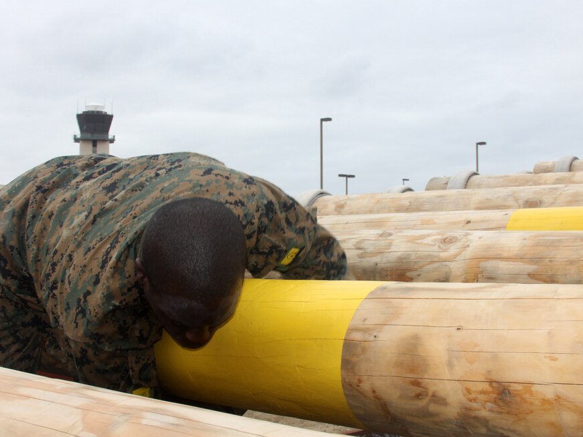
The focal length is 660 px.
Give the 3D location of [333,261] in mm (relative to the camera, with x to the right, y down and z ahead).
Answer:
(153, 159, 2410)

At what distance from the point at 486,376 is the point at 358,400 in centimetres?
34

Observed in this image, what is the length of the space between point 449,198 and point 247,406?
9.76ft

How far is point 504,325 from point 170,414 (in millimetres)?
745

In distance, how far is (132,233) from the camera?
1829 mm

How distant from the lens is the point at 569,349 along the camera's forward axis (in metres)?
1.35

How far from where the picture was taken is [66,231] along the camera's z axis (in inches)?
81.3

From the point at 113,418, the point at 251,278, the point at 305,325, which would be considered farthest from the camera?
the point at 251,278

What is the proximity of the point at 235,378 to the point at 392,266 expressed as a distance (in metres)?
1.27

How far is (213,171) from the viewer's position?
80.0 inches

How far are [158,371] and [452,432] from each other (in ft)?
3.08

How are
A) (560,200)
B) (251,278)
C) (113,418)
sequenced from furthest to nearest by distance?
(560,200) → (251,278) → (113,418)

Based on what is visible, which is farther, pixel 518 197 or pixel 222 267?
pixel 518 197

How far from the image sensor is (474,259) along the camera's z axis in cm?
266

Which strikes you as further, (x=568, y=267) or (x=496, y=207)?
(x=496, y=207)

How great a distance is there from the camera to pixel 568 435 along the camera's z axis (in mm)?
1344

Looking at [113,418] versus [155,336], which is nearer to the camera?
[113,418]

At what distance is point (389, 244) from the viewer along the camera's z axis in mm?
3027

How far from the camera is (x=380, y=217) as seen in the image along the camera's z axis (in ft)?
12.8

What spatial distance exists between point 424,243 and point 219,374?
1349mm

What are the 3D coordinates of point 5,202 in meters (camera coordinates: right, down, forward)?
(-1.06, -0.06, 2.45)

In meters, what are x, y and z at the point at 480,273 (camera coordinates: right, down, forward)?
(0.76, 0.22, 2.63)

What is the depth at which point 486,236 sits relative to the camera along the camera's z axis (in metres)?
2.77
